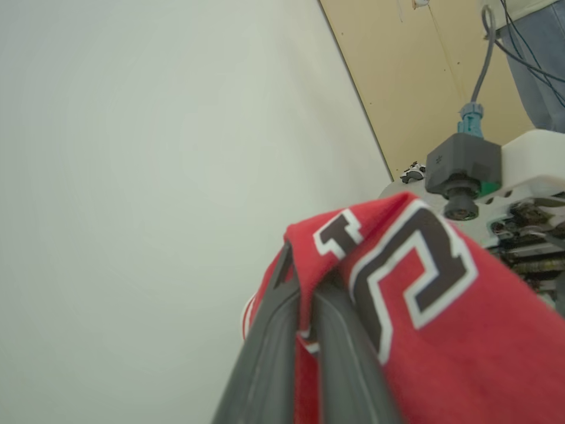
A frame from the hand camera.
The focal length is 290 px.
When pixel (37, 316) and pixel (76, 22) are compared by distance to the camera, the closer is pixel (37, 316).
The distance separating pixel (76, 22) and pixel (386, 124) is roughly 79.0 inches.
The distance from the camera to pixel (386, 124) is 87.7 inches.
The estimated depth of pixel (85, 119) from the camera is 28.4 inches.
